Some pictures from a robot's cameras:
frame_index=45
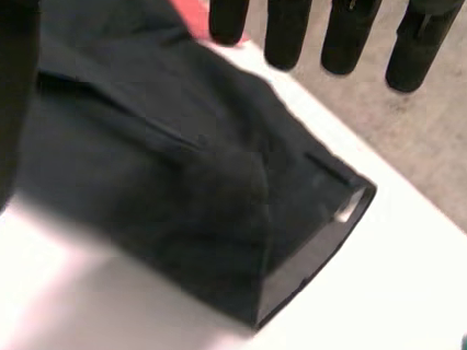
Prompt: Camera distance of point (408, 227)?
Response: 19.1 in

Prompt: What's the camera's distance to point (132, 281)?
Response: 9.5 in

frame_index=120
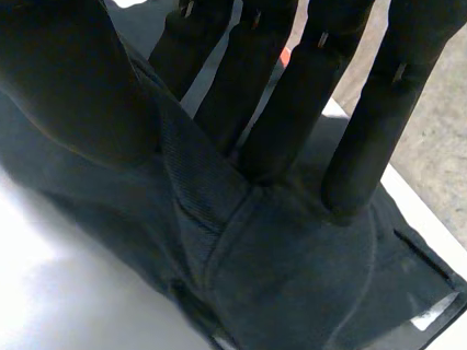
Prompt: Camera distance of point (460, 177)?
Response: 21.2 in

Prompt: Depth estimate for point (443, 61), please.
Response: 21.5 in

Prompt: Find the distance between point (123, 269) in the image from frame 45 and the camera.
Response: 9.6 in

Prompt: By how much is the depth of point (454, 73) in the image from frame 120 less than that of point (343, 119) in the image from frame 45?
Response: 3.2 in

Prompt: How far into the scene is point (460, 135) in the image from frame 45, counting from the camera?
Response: 21.7 in

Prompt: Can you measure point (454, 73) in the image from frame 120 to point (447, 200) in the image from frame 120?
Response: 6.1 in

